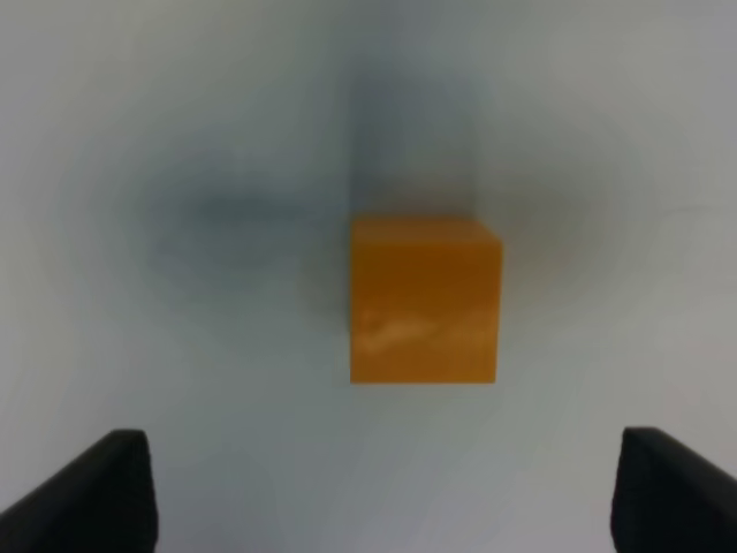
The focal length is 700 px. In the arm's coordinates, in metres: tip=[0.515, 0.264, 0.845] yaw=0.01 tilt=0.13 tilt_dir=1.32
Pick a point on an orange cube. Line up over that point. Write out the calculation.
Orange cube: at (425, 300)
Where the gripper would land: (378, 331)
Error right in the picture ≈ 0.013 m
Error up in the picture ≈ 0.008 m
Picture right, in the arm's axes = (cos(yaw), sin(yaw)) = (cos(0.01), sin(0.01)) = (1.000, 0.010)
Picture up, in the arm's axes = (-sin(yaw), cos(yaw)) = (-0.010, 1.000)
Move = error right · picture right + error up · picture up = 0.013 · (1.000, 0.010) + 0.008 · (-0.010, 1.000) = (0.013, 0.008) m
Goal = tip + move = (0.515, 0.264) + (0.013, 0.008) = (0.528, 0.272) m
Length of the move = √(0.013² + 0.008²) = 0.015 m
Lined up to begin with (within 0.02 m)? 0.015 < 0.02, so yes
